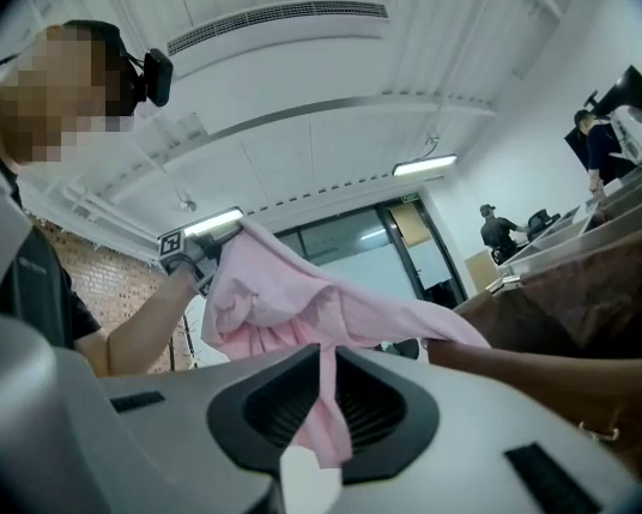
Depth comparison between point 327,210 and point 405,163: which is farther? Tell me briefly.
From the camera's viewpoint, the farther of point 327,210 and point 405,163 is point 327,210.
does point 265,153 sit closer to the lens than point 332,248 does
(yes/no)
yes
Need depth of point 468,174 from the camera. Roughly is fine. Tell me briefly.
From the viewpoint of this photo, point 468,174 is 273 centimeters away.
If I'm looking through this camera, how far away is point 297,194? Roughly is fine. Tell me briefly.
Point 297,194 lies at roughly 285 centimeters from the camera.
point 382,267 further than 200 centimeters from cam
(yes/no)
yes
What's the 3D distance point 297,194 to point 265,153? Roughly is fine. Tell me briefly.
The straight-line distance between point 297,194 and point 265,153 is 101 centimeters.
